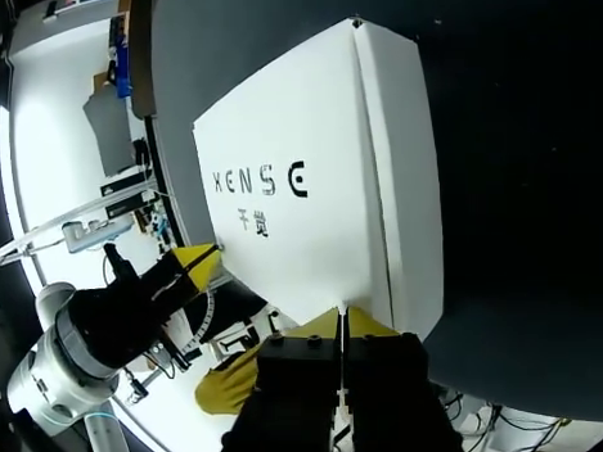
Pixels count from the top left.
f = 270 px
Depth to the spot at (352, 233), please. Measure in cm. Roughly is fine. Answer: It's roughly 9 centimeters from the lens.
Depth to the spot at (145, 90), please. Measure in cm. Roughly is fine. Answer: It's roughly 139 centimeters from the lens.
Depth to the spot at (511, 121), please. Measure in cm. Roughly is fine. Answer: It's roughly 7 centimeters from the lens.
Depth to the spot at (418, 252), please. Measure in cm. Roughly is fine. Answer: It's roughly 9 centimeters from the lens.
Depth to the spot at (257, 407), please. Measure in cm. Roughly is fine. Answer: It's roughly 6 centimeters from the lens.
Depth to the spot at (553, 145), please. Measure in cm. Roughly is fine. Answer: It's roughly 6 centimeters from the lens.
